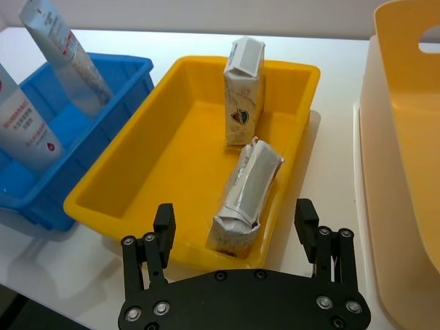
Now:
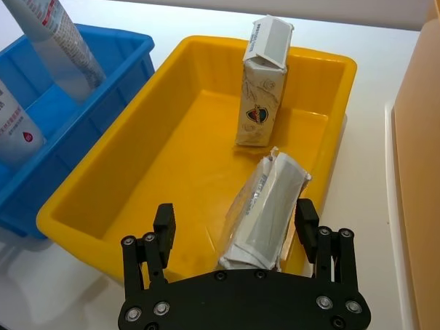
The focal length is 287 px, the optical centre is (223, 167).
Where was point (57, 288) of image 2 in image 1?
[79, 270]
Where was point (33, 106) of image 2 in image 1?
[53, 122]
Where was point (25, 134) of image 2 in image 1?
[48, 144]
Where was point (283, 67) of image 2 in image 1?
[255, 75]
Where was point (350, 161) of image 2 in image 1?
[323, 152]
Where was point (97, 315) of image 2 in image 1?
[113, 288]
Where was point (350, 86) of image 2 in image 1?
[314, 88]
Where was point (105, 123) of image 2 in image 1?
[114, 132]
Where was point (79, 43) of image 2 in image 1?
[91, 67]
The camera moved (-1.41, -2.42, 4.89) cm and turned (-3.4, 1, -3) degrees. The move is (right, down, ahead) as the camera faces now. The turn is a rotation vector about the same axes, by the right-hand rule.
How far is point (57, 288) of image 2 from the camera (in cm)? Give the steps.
Match in image 1: (79, 270)
Lens distortion: small
With the camera's turn undone = (79, 270) rotated by (3.4, -1, 3) degrees = (71, 244)
Disparity in y = 244 - 288 = -44 px
Pixels from centre = 244 - 167 = 77 px
Depth = (focal length * move down - pixels from centre * move ahead) / disparity = (287 * (-2.42) - 77 * 4.89) / (-44) = (-694.54 - 376.53) / (-44) = -1071.07 / (-44) = 24.3 cm
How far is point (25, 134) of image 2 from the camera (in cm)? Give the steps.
Match in image 1: (48, 144)
Lens distortion: small
With the camera's turn undone = (48, 144) rotated by (3.4, -1, 3) degrees = (42, 117)
Disparity in x = 42 - 25 = 17 px
Pixels from centre = 42 - 223 = -181 px
Depth = (focal length * move right - pixels from centre * move ahead) / disparity = (287 * (-1.41) - (-181) * 4.89) / 17 = (-404.67 - (-885.09)) / 17 = 480.42 / 17 = 28.3 cm
